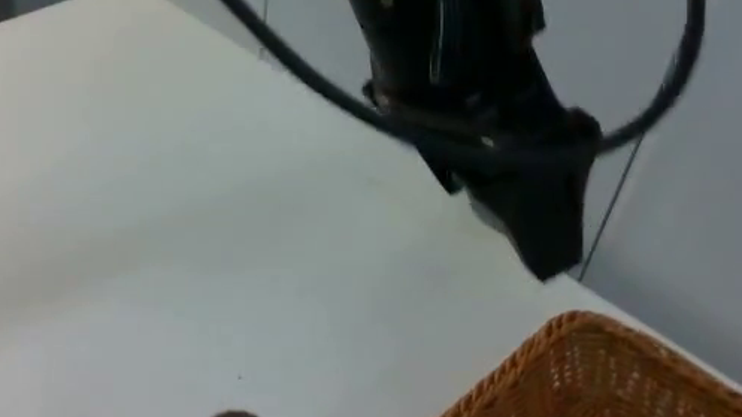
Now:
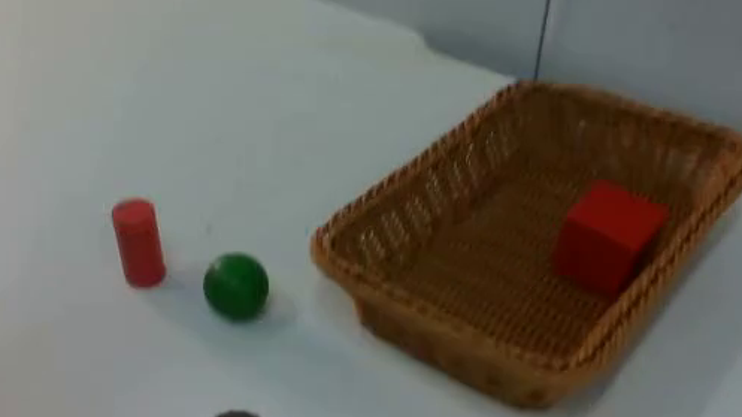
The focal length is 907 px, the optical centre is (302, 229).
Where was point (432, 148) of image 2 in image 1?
[465, 402]
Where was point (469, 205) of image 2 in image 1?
out of view
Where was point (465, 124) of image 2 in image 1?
[506, 369]
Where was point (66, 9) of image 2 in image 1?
[85, 90]
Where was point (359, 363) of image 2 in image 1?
out of view
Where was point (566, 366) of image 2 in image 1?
out of view
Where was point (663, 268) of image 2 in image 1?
out of view
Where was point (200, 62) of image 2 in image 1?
[222, 189]
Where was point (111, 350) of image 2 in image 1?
out of view
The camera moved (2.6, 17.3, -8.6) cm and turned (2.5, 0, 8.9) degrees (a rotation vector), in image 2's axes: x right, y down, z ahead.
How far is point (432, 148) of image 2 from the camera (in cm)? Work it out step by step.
In image 1: (465, 402)
Lens distortion: small
With the camera's turn undone = (465, 402) rotated by (-2.5, 0, -8.9) degrees = (495, 416)
Disparity in y = 416 - 148 = 268 px
Pixels from centre = 416 - 229 = 187 px
Depth = (focal length * move down - pixels from centre * move ahead) / disparity = (907 * 17.3 - 187 * (-8.6)) / 268 = (15691.1 - (-1608.2)) / 268 = 17299.3 / 268 = 64.5 cm
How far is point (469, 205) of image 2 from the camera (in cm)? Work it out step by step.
In image 1: out of view, so can't triangulate
Estimated depth: about 67.4 cm
